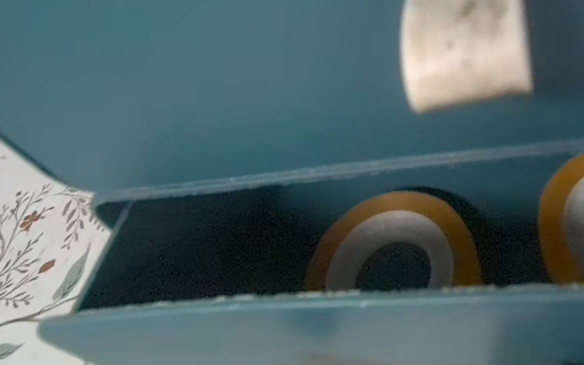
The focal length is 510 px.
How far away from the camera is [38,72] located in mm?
94

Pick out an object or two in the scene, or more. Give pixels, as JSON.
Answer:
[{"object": "drawer", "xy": [497, 342]}]

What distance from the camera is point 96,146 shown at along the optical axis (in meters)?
0.107

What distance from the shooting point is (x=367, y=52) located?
0.070 metres

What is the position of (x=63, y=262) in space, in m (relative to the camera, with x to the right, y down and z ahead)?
(-0.130, 0.042, 0.365)

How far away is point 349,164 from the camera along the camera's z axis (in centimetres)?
9.3

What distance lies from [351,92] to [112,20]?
3.5cm

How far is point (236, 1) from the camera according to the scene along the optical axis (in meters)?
0.069

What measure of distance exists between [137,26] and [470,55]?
0.168 feet

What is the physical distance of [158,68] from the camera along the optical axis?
0.279 ft

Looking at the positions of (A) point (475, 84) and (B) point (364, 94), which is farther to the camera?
(B) point (364, 94)

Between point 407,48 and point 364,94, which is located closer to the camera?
point 407,48

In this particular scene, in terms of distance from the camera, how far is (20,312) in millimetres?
355

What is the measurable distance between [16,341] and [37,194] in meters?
0.108

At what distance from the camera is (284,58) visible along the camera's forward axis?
7.5 centimetres

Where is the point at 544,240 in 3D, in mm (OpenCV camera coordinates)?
(71, 16, 133)

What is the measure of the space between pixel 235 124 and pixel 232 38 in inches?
0.75
